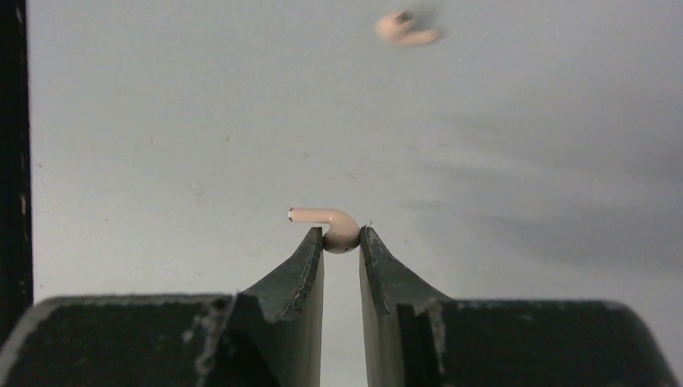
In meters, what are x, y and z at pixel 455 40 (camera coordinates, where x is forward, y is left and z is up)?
(0.194, -0.062, 0.087)

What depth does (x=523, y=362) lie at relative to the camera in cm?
3.1

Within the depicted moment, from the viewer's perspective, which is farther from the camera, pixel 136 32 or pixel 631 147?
pixel 631 147

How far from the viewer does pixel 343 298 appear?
23.7cm

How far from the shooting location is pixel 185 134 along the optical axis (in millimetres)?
204

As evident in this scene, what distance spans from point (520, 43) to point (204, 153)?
19.5 centimetres

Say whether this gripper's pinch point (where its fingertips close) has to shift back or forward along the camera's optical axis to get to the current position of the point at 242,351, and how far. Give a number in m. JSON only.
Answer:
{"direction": "back", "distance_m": 0.113}

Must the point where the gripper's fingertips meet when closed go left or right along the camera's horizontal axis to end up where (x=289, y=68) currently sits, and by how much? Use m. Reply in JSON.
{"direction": "left", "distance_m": 0.031}

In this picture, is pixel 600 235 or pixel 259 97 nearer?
pixel 259 97

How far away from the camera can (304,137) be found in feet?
0.68

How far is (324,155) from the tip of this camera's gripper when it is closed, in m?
0.07

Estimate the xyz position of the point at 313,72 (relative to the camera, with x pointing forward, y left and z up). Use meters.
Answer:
(0.197, 0.017, 0.070)

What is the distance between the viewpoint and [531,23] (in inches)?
7.57

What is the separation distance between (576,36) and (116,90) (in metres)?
0.27

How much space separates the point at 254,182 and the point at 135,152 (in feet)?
0.24

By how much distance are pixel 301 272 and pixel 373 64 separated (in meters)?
0.14

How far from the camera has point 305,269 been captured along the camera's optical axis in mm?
96

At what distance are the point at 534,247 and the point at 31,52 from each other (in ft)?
1.06

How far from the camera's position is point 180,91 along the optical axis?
0.20 metres

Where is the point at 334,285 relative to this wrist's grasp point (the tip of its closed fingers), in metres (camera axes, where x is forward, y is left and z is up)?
(0.084, 0.006, -0.044)

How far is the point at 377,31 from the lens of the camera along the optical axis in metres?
0.19

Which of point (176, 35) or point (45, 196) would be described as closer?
point (176, 35)

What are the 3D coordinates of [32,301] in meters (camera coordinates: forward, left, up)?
(0.236, 0.214, -0.073)

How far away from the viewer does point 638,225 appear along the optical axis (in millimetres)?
228

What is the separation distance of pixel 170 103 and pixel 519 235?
0.763ft
